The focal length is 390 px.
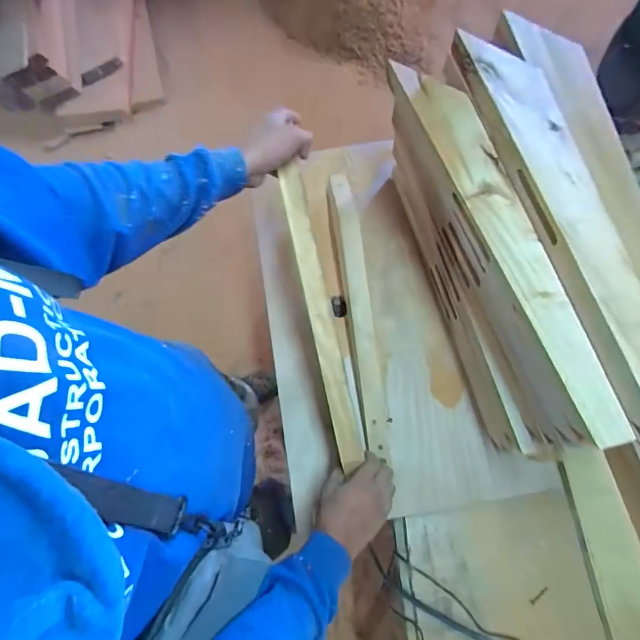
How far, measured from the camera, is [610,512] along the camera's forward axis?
586mm

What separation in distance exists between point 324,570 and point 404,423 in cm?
25.8

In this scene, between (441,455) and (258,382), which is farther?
(258,382)

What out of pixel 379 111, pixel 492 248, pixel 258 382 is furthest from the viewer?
pixel 379 111

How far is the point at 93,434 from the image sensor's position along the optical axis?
0.260m

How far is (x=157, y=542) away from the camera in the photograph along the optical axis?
285 millimetres

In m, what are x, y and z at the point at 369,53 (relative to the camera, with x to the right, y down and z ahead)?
(0.230, -1.241, 1.832)

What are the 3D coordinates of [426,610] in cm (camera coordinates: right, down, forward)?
(15.8, 43.2, 58.5)

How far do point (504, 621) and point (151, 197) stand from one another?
0.750 metres

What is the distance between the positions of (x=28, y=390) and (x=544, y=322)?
0.466 meters

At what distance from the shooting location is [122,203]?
412 mm

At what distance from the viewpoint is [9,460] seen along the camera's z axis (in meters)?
0.162

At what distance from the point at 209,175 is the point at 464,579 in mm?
680

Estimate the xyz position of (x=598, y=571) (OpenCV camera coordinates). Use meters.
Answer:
(0.408, 0.368, 0.576)

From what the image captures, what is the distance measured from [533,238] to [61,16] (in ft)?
6.199

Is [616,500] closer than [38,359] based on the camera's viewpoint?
No

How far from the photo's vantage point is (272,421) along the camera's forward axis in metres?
1.366

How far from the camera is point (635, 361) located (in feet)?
1.290

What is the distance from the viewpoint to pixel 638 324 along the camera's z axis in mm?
395

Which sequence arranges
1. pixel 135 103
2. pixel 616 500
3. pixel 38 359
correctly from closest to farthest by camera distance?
pixel 38 359, pixel 616 500, pixel 135 103

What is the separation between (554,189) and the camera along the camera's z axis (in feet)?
1.519

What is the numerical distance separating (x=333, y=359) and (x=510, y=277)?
0.785ft

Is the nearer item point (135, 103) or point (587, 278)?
point (587, 278)
